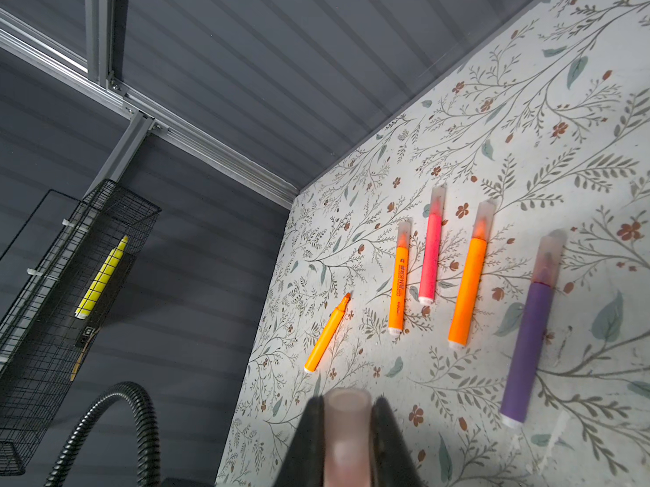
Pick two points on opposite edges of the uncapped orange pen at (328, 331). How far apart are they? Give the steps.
Physical size ≈ 12.2 cm
Endpoints: (307, 372), (349, 292)
Size in the image = √((349 - 307)² + (372 - 292)²) = 90 px
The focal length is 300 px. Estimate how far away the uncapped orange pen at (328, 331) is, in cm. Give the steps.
Distance = focal length × physical size / size in the image = 300 × 12.2 / 90 = 40.7 cm
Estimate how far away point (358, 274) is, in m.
0.436
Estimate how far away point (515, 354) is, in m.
0.218
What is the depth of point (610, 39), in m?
0.264
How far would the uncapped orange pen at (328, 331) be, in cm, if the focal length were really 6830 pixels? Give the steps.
Distance = focal length × physical size / size in the image = 6830 × 12.2 / 90 = 925.8 cm
